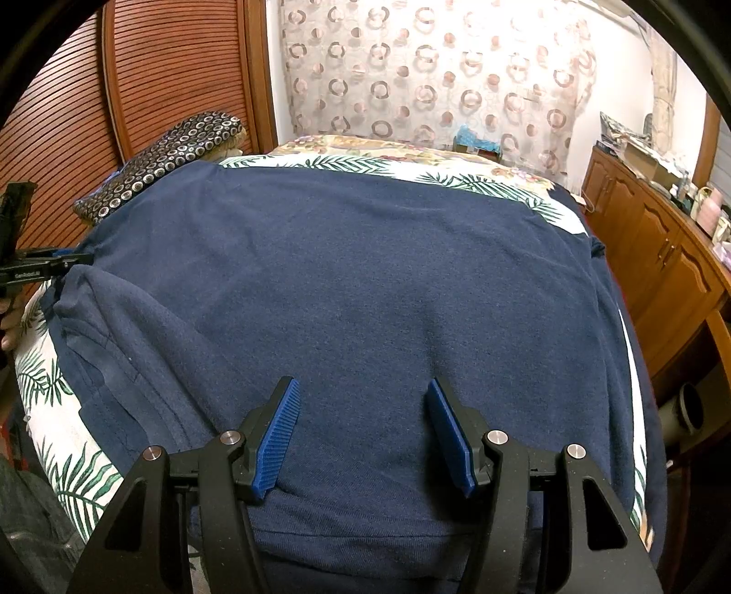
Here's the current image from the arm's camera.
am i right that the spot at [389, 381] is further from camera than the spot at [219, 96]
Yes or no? No
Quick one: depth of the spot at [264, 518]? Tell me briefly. Roughly 80 mm from the viewpoint.
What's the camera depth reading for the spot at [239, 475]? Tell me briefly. It's roughly 61 mm from the lens.
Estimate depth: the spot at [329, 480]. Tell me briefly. Approximately 95 mm.
